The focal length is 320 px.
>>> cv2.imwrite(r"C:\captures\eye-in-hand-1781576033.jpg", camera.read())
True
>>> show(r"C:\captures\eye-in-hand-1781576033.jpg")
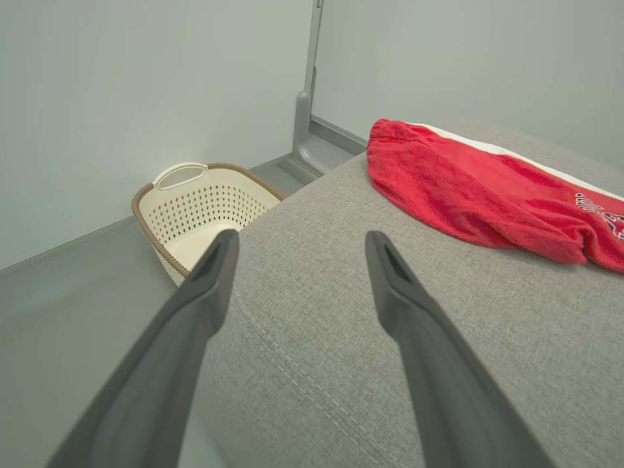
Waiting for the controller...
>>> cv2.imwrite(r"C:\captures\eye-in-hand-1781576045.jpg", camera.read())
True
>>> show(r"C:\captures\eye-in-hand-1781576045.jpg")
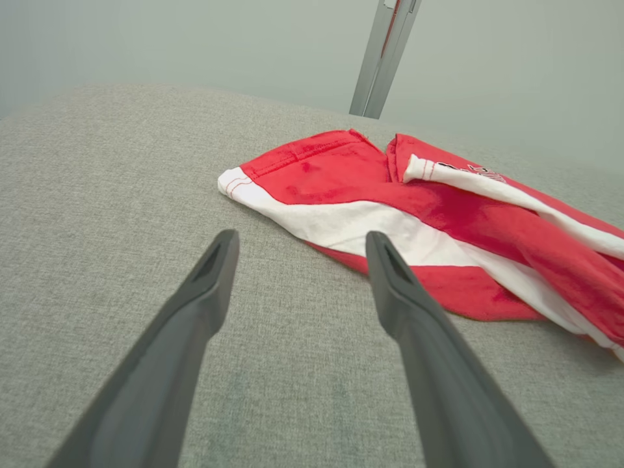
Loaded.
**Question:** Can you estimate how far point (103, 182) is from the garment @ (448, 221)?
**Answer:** 25 centimeters.

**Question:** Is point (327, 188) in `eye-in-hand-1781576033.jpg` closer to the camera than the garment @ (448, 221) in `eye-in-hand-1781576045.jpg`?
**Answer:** No.

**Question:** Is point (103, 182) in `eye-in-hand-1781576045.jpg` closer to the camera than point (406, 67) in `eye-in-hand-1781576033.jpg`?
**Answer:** Yes.

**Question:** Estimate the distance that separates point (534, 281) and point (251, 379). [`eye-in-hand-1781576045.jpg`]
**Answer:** 18 centimeters.

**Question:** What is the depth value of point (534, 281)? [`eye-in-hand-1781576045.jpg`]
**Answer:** 20 centimeters.

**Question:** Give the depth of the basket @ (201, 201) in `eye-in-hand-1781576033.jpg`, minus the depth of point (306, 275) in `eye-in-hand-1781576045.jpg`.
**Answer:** 47 centimeters.

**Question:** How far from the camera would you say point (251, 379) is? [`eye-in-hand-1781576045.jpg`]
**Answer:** 15 centimeters.

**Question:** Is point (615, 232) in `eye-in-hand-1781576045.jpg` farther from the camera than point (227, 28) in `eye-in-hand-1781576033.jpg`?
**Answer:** No.

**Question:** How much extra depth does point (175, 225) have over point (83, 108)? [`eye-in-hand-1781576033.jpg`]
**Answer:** 22 centimeters.

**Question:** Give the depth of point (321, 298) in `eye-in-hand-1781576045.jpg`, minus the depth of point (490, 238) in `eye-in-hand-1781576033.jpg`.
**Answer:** -6 centimeters.

